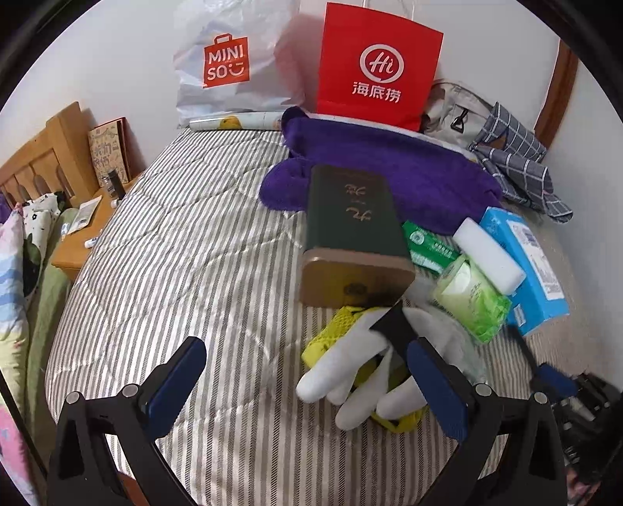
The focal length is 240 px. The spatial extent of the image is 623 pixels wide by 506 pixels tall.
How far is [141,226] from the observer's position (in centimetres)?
23.7

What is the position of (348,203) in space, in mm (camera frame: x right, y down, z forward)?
(29, -40, 188)

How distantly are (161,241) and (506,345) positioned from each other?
401mm

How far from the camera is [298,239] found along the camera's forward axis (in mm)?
245

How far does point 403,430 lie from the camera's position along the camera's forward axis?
12.7 centimetres

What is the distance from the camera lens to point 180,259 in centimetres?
21.5

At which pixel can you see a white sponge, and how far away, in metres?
(487, 257), 0.179 metres

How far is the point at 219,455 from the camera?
0.11m

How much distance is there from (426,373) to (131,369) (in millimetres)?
211

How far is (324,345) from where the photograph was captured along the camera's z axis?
15.6 cm

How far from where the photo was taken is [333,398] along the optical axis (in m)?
0.13

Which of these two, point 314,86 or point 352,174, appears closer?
point 352,174

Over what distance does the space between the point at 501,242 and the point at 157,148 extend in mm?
832

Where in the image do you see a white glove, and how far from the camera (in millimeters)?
(350, 366), 125 millimeters

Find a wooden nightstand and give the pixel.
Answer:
(85,237)

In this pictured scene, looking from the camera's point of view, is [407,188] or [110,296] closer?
[110,296]

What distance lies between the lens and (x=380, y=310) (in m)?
0.15

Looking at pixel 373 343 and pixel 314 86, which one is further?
pixel 314 86

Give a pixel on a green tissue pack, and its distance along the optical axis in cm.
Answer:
(472, 300), 18.0 cm

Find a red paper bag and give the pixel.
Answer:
[378,65]

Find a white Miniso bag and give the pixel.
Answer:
(229, 69)

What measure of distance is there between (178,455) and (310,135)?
0.44 meters

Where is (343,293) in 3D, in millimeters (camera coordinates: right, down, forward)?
(25, 31, 179)
